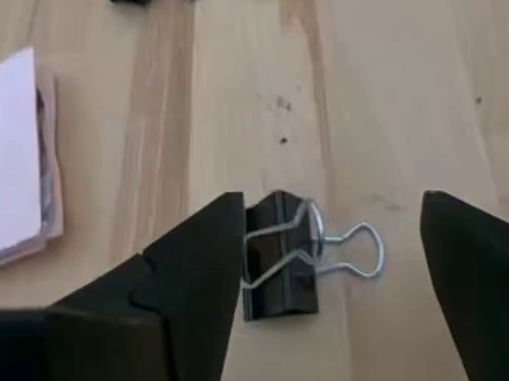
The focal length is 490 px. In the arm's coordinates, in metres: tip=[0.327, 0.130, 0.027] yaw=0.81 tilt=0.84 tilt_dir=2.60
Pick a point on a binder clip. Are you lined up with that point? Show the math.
Binder clip: pixel (284, 239)
Going straight down, the gripper lands at: (352, 249)
Error right in the image ~ -0.018 m
Error up in the image ~ 0.002 m
Image right, in the arm's axes = (cos(yaw), sin(yaw)) = (cos(0.81), sin(0.81)) = (0.689, 0.724)
Image up, in the arm's axes = (-sin(yaw), cos(yaw)) = (-0.724, 0.689)
Move = error right * image right + error up * image up = -0.018 * (0.689, 0.724) + 0.002 * (-0.724, 0.689) = (-0.014, -0.012) m
Goal = tip + move = (0.327, 0.130) + (-0.014, -0.012) = (0.313, 0.118) m
Distance to move = sqrt((-0.014)**2 + (-0.012)**2) = 0.018 m
Lined up (within 0.02 m)? 0.018 < 0.02, so yes
